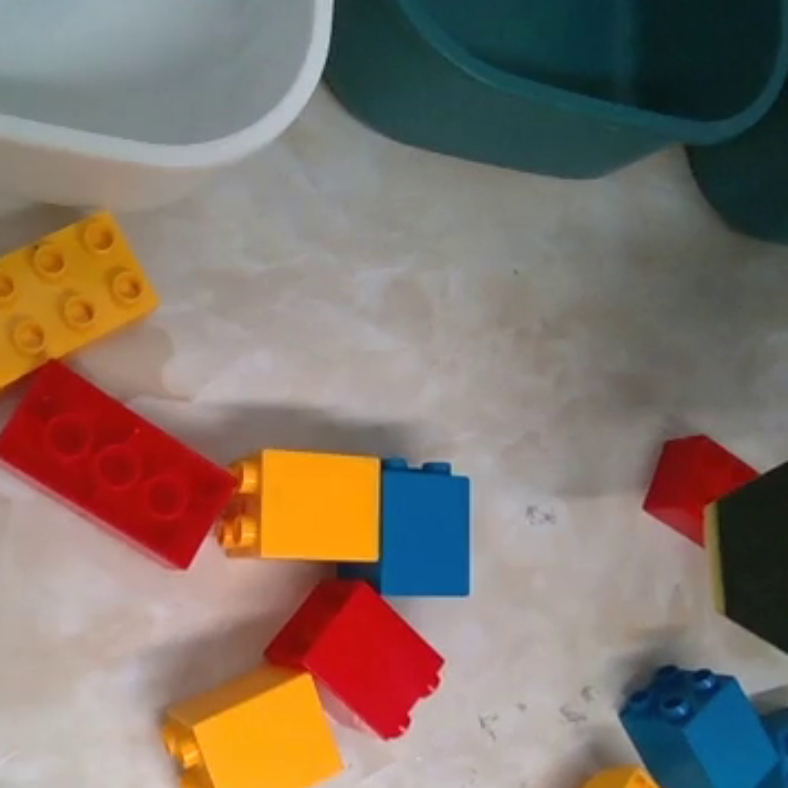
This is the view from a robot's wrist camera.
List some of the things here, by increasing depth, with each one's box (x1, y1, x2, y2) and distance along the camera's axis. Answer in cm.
yellow toy brick: [217, 449, 381, 562], 25.4 cm
red toy brick: [266, 578, 443, 739], 25.8 cm
blue toy brick: [339, 458, 469, 595], 27.1 cm

